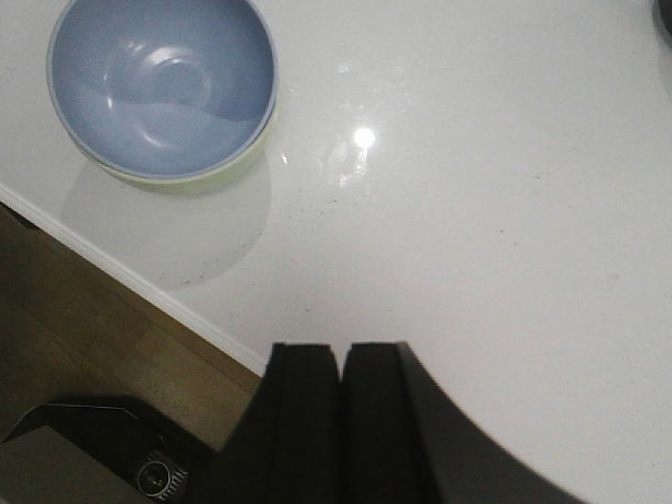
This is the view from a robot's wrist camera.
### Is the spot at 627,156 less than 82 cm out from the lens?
Yes

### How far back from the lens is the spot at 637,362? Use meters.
Approx. 0.349 m

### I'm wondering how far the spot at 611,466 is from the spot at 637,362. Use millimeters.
Approx. 67 mm

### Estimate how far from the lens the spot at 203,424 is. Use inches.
Approx. 42.6 in

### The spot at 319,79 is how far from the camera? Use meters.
Approx. 0.414 m

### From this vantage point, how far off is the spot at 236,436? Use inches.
Approx. 3.3 in

